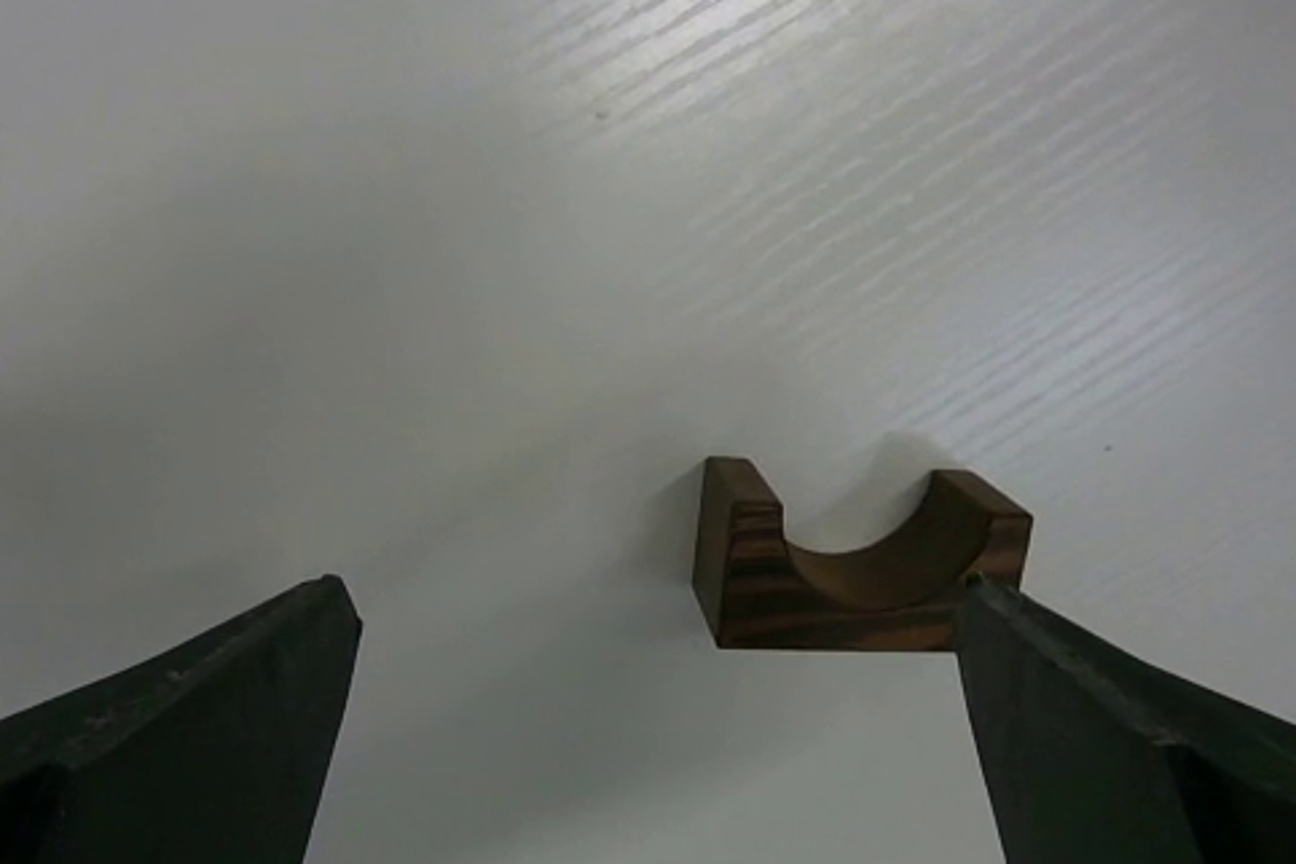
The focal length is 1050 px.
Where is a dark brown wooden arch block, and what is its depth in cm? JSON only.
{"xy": [859, 570], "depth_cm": 21.9}
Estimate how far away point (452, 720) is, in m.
0.22
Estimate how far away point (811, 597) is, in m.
0.20
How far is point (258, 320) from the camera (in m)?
0.19
